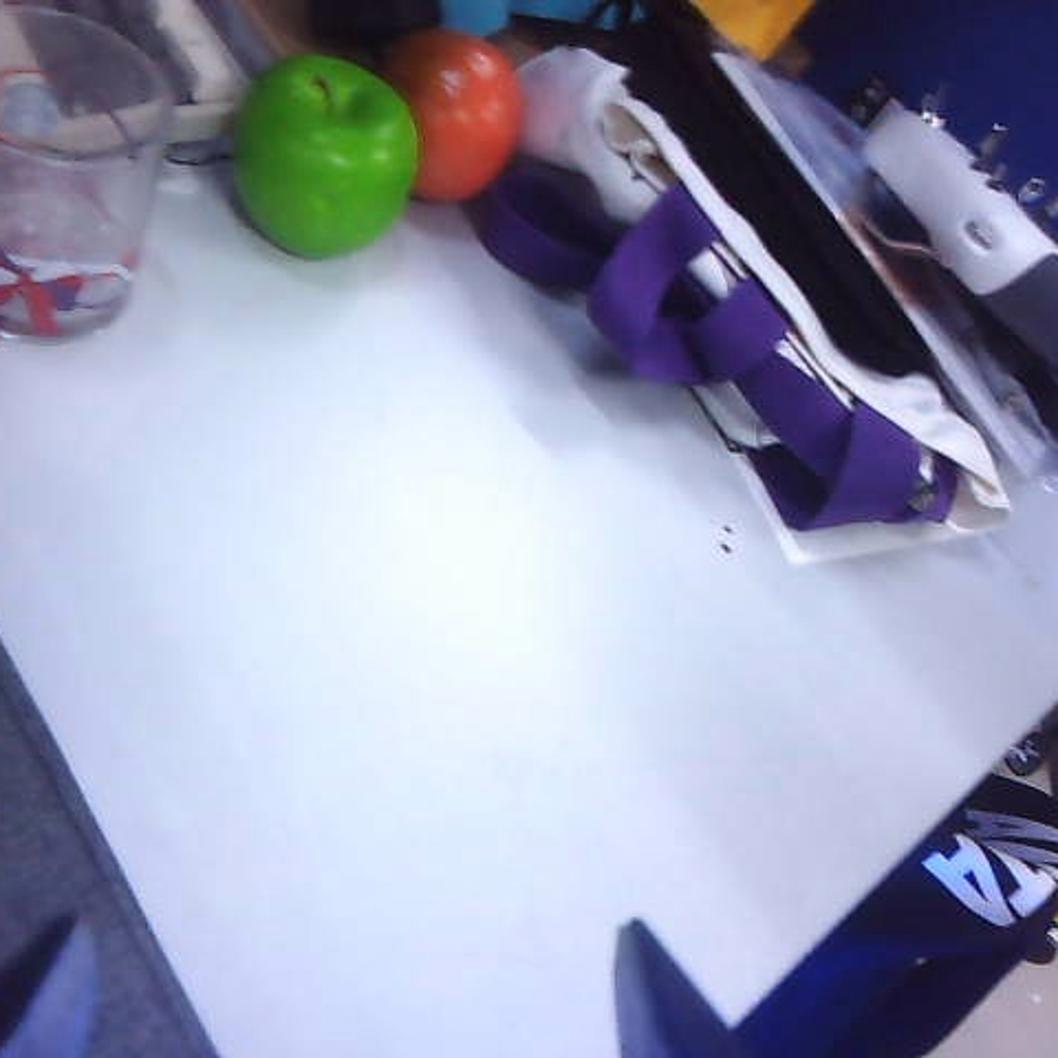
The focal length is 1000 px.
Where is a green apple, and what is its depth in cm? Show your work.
Position in the image: (327, 137)
Endpoints: (234, 156), (417, 156)
Size in the image = 417 - 234 = 183 px
Actual size ≈ 7.8 cm
Depth = focal length × actual size / size in the image = 1000 × 7.8 / 183 = 42.6 cm
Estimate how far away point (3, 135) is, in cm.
37.1
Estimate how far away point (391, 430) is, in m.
0.43
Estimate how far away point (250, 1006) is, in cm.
29.0
